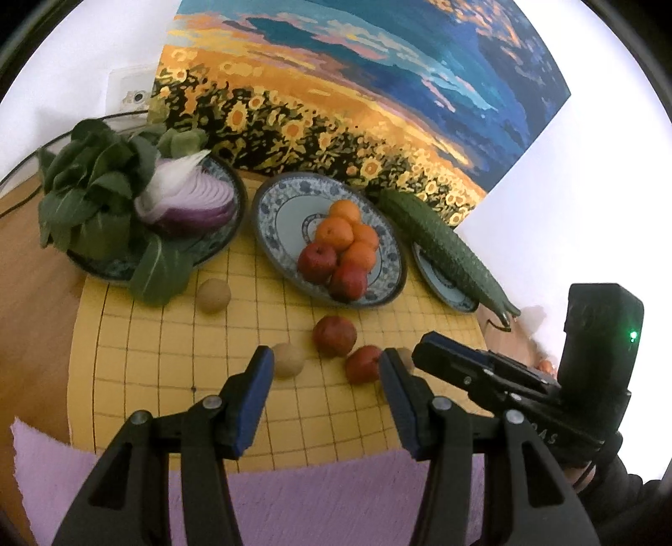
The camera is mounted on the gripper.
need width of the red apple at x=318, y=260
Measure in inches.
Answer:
About 1.2 in.
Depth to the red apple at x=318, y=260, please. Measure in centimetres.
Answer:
About 20.3 cm.
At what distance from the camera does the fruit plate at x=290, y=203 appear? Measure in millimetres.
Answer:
About 262 mm.
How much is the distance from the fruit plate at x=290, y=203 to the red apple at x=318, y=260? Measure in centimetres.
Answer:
About 9.5 cm.
